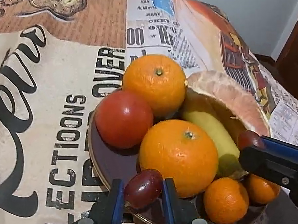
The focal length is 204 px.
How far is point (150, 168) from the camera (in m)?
0.141
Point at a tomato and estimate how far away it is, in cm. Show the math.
Position in the image: (123, 119)
Edge pixels: (106, 143), (138, 94)
Apparent span = sqrt((138 - 106)^2 + (143 - 94)^2) = 59 px
Actual span: about 4.8 cm
Depth = focal length * actual span / apparent span = 204 * 4.8 / 59 = 16.6 cm
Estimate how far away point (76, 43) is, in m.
0.288
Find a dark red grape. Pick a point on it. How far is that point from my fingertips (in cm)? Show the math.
Where the fingertips would meet: at (144, 186), depth: about 13.1 cm
Dark red grape: at (143, 188), depth: about 11.5 cm
Ahead = object depth - fingertip depth = 11.5 - 13.1 = -1.6 cm
Right of the fingertips: about -0.1 cm
Down from the fingertips: about -0.3 cm
Distance = sqrt(ahead^2 + right^2 + down^2) = sqrt((-1.6)^2 + (-0.1)^2 + (-0.3)^2) = 1.6 cm
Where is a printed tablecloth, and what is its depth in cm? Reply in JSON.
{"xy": [12, 117], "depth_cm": 17.9}
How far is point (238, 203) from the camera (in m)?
0.129
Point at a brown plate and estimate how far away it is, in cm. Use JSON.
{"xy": [114, 162], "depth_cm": 16.1}
